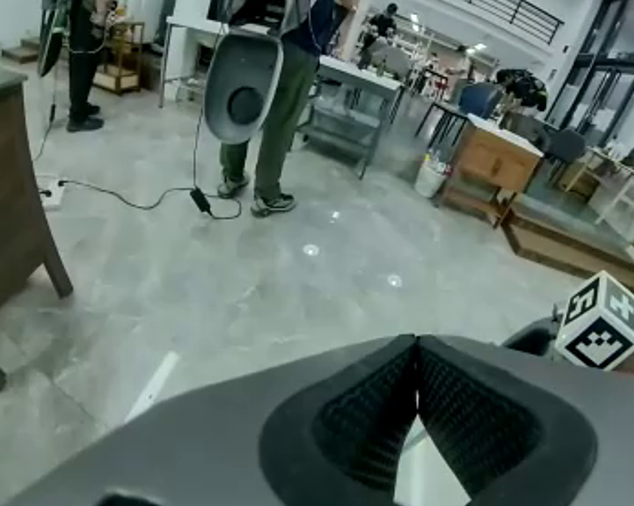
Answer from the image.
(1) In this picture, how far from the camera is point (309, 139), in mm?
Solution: ~2468 mm
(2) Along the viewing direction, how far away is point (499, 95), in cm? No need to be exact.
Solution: ~192 cm
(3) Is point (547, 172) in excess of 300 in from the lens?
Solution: no
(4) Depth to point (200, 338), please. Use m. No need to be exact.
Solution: ~0.98 m
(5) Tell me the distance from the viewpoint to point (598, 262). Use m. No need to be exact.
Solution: ~1.67 m
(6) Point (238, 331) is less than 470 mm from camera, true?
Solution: no
